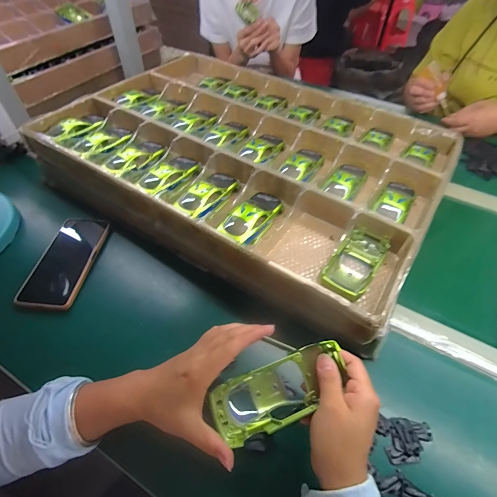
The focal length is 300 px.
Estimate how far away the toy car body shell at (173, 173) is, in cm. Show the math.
Opposite edges: (144, 189), (193, 159)
Physical span ≈ 9.4 cm
Apparent span = √((193 - 144)² + (189 - 159)²) = 57 px
Depth = focal length × physical span / apparent span = 300 × 9.4 / 57 = 49.5 cm
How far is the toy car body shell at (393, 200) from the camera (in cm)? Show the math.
Opposite edges: (402, 184), (386, 217)
Physical span ≈ 5.7 cm
Apparent span = √((402 - 386)² + (217 - 184)²) = 37 px
Depth = focal length × physical span / apparent span = 300 × 5.7 / 37 = 46.2 cm
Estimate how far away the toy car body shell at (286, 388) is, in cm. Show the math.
Opposite edges: (213, 422), (345, 365)
Physical span ≈ 13.9 cm
Apparent span = √((345 - 213)² + (422 - 365)²) = 144 px
Depth = focal length × physical span / apparent span = 300 × 13.9 / 144 = 29.0 cm
